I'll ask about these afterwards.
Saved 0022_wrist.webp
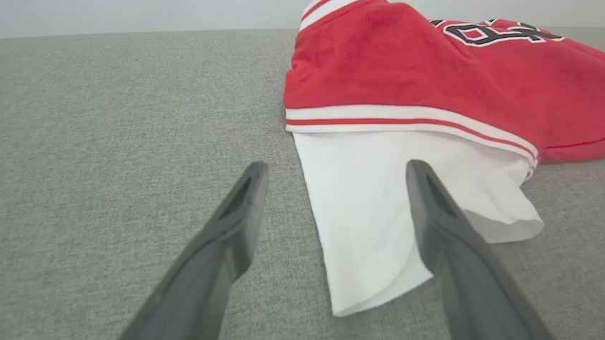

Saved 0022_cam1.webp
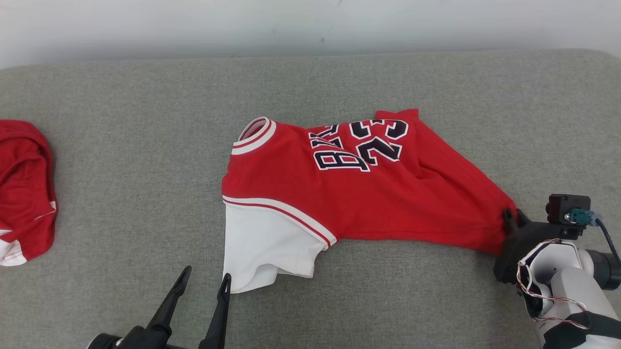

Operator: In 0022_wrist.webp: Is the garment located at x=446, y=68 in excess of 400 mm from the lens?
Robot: No
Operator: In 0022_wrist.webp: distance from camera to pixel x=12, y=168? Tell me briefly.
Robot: Roughly 206 mm.
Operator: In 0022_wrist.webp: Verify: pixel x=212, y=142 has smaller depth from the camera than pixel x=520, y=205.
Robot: No
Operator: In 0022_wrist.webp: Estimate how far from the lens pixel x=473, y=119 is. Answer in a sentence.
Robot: It's 219 mm away.
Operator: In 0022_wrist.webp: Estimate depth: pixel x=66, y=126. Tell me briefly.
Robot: Depth: 234 mm.
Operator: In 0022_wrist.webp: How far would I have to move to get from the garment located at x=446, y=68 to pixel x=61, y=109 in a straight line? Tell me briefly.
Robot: About 268 mm.
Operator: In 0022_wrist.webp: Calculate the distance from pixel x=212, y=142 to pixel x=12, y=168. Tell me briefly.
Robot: Roughly 113 mm.
